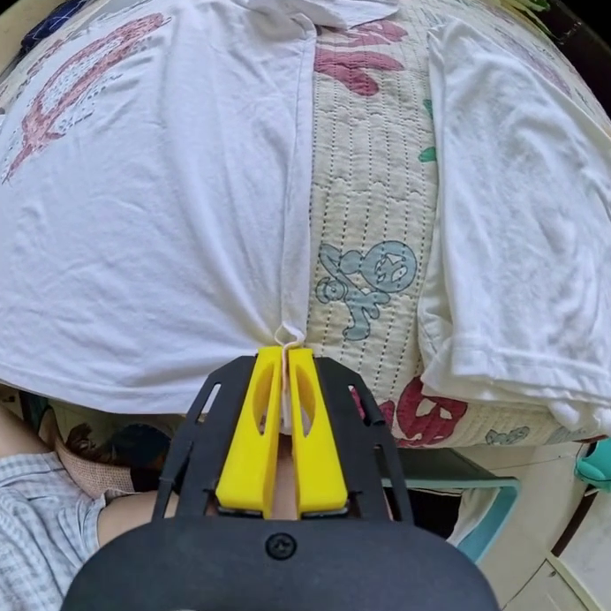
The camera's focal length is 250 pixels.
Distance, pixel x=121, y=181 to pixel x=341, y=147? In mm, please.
about 203mm

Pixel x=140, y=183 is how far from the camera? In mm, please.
about 186mm

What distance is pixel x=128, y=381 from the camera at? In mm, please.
about 172mm

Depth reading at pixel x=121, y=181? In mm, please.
about 185mm

